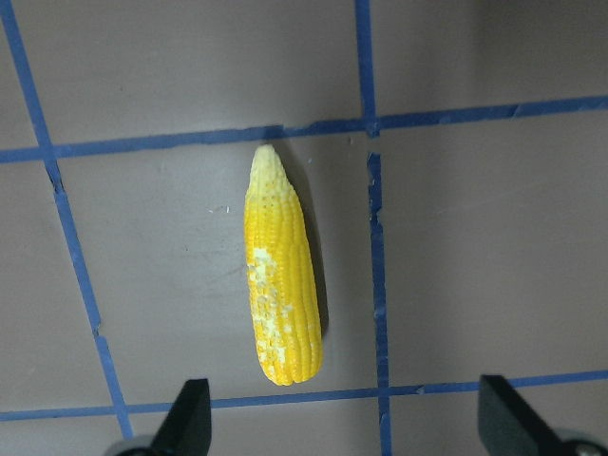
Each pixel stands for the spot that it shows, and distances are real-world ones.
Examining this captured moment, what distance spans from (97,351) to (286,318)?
185 mm

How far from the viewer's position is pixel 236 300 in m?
0.365

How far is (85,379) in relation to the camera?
39.3 centimetres

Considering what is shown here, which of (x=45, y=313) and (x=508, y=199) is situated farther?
(x=45, y=313)

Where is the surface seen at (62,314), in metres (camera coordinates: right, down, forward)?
(-0.205, 0.072, 0.370)

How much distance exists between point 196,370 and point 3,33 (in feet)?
0.965

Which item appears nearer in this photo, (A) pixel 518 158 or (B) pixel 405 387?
(A) pixel 518 158

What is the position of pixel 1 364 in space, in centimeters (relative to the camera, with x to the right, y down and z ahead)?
(-27.0, 11.9, 38.8)

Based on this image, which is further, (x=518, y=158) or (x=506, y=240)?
(x=506, y=240)

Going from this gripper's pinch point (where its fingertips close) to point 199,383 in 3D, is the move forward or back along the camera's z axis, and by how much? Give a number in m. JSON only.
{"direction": "back", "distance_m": 0.020}

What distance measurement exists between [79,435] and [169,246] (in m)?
0.221

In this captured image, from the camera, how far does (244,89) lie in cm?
30.8

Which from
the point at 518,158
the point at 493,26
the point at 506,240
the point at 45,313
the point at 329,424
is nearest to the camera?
the point at 493,26

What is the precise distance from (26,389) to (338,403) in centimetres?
28.3

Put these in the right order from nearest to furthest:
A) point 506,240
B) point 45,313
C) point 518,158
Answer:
1. point 518,158
2. point 506,240
3. point 45,313

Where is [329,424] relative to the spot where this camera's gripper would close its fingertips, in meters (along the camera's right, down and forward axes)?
(0.009, 0.123, 0.249)

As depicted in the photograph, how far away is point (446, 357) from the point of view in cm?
38.3

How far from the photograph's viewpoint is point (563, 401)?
39.8 cm

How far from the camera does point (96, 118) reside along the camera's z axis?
0.315 meters

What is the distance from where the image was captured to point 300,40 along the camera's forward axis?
11.70 inches

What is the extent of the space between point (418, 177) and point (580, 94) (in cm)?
12.4

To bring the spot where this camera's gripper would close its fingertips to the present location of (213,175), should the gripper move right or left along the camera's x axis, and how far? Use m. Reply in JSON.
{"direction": "left", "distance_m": 0.082}

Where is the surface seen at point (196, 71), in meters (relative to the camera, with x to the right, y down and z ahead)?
(-0.076, -0.109, 0.304)

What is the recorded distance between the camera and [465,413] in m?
0.403

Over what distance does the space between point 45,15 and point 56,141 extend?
84 mm

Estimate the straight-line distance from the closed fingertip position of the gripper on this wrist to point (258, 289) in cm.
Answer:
16.1

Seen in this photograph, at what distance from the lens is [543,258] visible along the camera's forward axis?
35.0 centimetres
